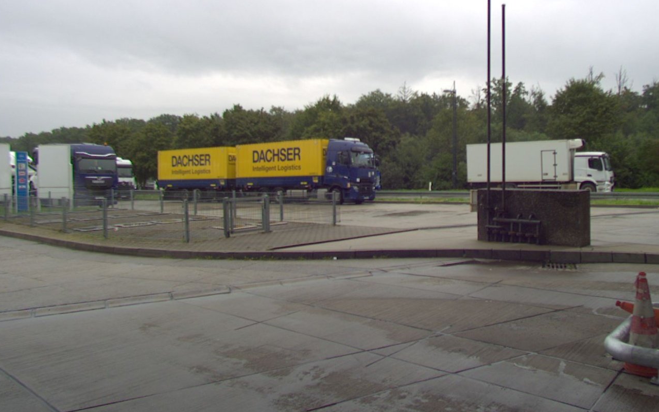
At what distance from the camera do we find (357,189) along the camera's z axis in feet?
100

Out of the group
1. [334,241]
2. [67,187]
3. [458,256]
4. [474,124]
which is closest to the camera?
[458,256]

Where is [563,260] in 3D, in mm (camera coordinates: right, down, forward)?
(4124, 935, 8790)

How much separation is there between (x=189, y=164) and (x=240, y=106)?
93.6 feet

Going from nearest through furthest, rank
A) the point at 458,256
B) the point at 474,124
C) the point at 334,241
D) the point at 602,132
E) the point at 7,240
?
the point at 458,256
the point at 334,241
the point at 7,240
the point at 602,132
the point at 474,124

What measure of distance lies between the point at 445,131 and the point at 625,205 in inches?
979

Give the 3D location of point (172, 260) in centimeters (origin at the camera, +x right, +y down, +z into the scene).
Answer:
(-304, 102, 1041)

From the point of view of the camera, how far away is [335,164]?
102ft

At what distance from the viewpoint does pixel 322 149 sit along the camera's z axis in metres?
31.7

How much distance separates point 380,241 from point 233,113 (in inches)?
2245

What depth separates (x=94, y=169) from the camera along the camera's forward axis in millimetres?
30957

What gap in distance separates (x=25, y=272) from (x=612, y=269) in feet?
32.1

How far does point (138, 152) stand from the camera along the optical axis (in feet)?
230

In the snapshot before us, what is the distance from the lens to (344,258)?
9535mm

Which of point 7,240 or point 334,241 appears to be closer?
point 334,241

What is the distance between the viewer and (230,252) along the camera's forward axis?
1016cm

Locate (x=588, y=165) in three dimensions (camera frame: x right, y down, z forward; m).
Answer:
(17.54, -2.67, 33.25)

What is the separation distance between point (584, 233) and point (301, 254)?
17.2 ft

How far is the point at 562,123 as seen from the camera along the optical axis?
41.0 m

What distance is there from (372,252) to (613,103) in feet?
129

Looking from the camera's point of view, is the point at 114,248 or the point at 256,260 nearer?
the point at 256,260

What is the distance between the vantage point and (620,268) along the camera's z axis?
790cm

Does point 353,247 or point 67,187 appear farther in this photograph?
point 67,187
